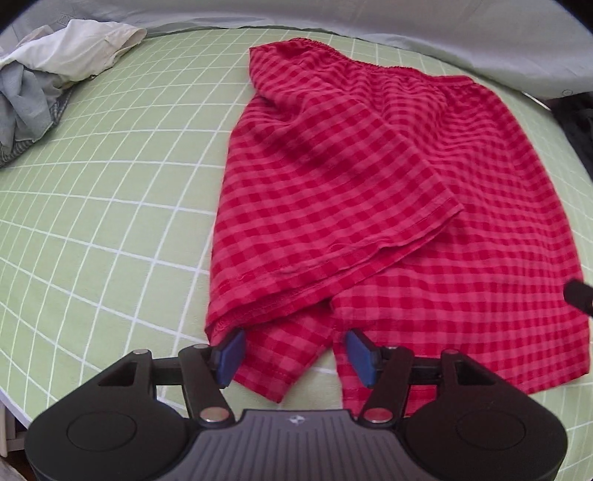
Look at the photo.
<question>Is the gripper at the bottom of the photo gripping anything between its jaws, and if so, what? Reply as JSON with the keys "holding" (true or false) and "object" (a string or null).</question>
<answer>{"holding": false, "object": null}</answer>
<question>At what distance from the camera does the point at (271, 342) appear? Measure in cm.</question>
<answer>15.4 cm.</answer>
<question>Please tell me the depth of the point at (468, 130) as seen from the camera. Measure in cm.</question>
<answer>24.0 cm.</answer>
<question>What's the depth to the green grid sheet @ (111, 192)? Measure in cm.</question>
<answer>21.4 cm.</answer>
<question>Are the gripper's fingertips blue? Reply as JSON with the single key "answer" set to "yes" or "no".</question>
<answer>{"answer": "yes"}</answer>
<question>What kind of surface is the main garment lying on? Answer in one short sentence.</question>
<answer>It is lying on a light green surface with a white grid pattern.</answer>
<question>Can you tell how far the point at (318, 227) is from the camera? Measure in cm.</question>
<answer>17.9 cm.</answer>
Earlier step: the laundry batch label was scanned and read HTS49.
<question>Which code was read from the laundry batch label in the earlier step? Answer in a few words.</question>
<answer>HTS49</answer>
